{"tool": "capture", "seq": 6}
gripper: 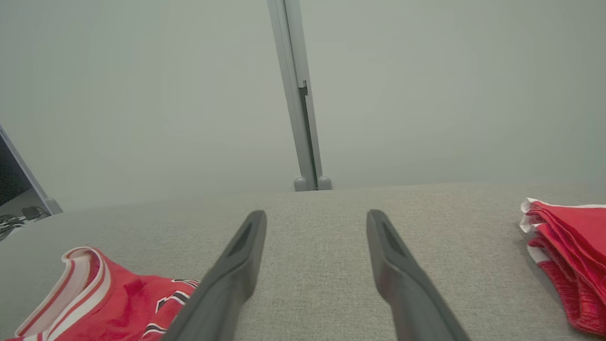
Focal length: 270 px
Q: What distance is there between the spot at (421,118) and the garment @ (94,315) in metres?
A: 0.703
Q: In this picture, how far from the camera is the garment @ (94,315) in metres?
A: 0.236
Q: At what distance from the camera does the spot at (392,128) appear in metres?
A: 0.706
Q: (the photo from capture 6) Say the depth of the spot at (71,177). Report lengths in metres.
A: 0.963
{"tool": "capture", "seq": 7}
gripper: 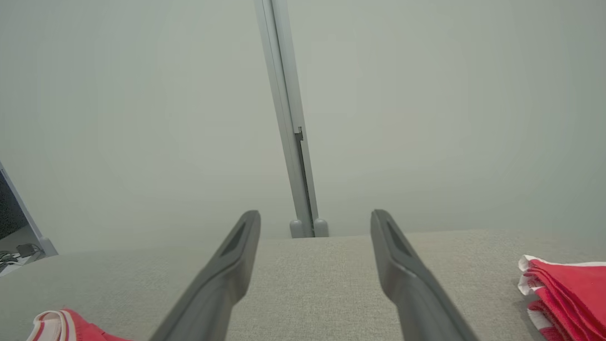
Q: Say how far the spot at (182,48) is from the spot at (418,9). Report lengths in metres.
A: 0.549
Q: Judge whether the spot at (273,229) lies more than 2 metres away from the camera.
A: no
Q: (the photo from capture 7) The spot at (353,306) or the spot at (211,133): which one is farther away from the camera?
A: spot at (211,133)
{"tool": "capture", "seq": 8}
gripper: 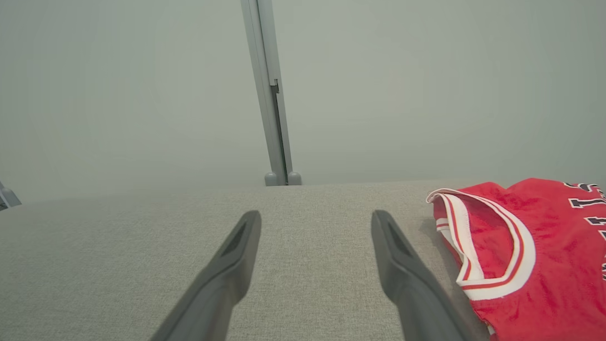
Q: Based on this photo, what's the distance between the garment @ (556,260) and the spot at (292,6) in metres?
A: 0.663
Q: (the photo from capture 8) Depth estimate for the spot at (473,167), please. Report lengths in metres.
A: 0.770
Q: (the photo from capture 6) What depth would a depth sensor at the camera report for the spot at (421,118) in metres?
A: 0.681
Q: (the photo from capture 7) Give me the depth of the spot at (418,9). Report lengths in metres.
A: 0.577
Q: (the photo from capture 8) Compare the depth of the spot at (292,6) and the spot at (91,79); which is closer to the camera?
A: spot at (292,6)
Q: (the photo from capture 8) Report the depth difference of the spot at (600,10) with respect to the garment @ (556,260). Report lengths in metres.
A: 0.350
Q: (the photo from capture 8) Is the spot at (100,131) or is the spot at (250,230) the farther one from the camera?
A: spot at (100,131)
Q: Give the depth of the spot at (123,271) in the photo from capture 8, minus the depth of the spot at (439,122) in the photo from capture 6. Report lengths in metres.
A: -0.354
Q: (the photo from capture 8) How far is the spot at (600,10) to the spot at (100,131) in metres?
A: 1.309
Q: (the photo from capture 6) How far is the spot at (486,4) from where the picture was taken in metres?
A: 0.562
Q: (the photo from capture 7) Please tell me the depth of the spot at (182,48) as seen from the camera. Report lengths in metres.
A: 0.695
